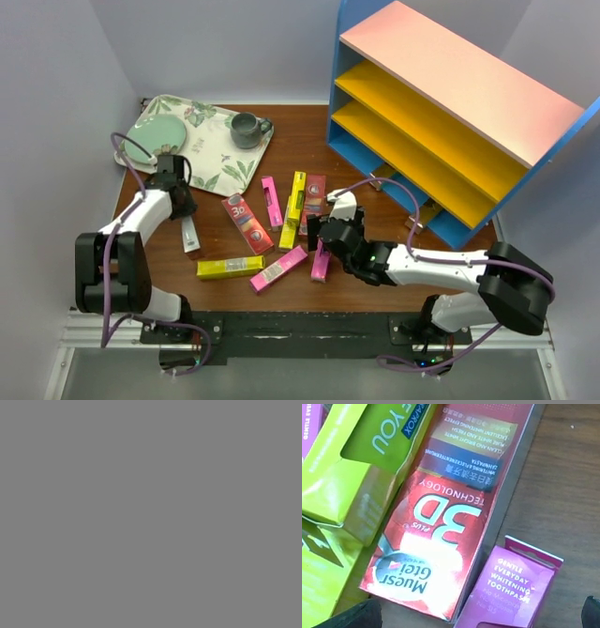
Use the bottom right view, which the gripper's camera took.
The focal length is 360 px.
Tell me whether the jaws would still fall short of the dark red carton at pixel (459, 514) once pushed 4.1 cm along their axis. Yes.
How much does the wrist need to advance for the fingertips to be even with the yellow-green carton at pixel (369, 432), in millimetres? 82 mm ahead.
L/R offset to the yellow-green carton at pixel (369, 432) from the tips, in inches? Just about 2.2 in to the left.
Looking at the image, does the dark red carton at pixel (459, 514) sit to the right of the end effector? No.
